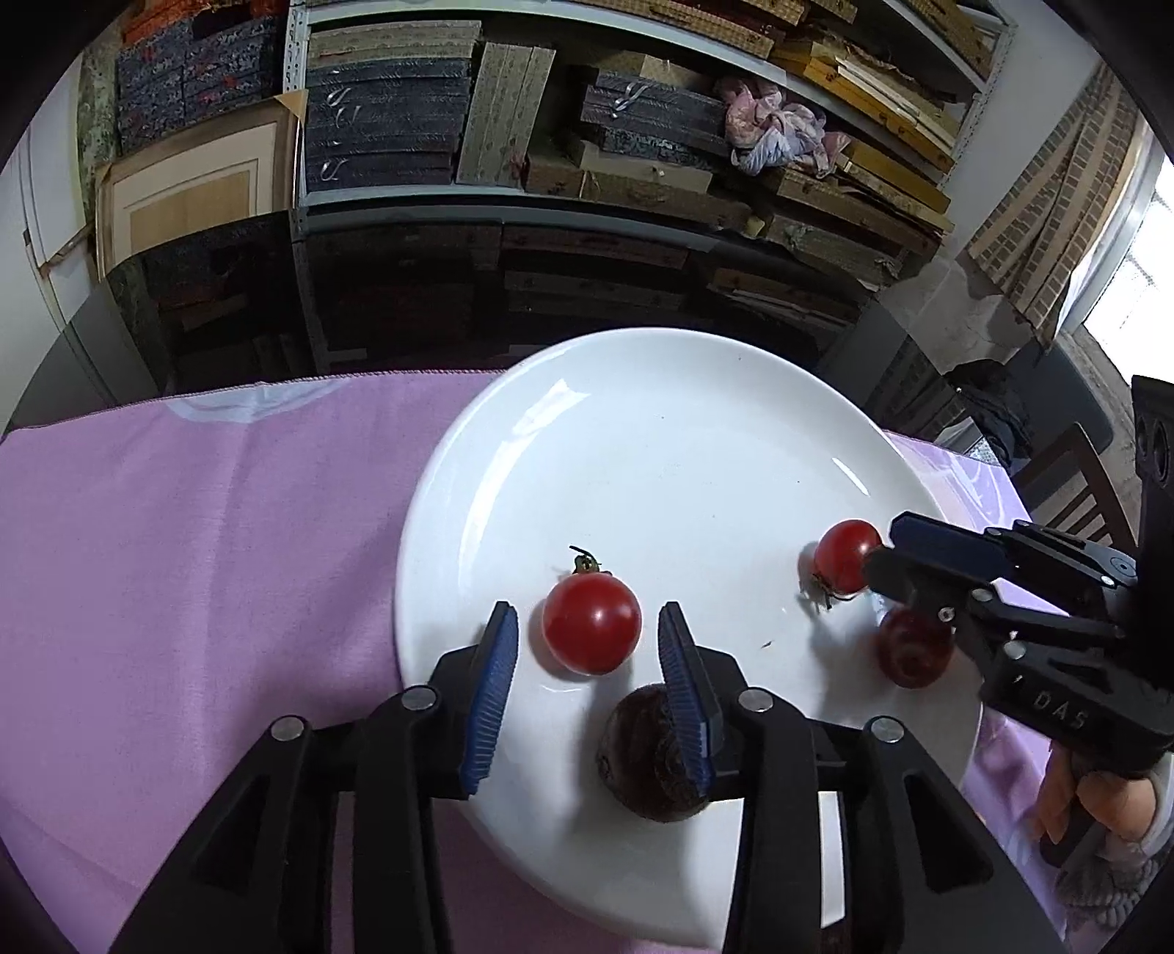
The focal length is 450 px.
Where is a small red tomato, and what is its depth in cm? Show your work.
Position in the image: (588, 614)
Edge pixels: (568, 668), (613, 577)
Size in the image = √((613 - 568)² + (668 - 577)²) = 102 px
Actual size ≈ 3.0 cm
Distance = focal length × actual size / size in the image = 450 × 3.0 / 102 = 13.2 cm
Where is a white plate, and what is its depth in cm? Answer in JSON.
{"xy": [690, 459], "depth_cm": 20.3}
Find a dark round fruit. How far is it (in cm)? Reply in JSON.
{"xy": [637, 756], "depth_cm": 10.9}
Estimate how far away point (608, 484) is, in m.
0.183
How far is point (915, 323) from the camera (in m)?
1.228
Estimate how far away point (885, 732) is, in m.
0.060
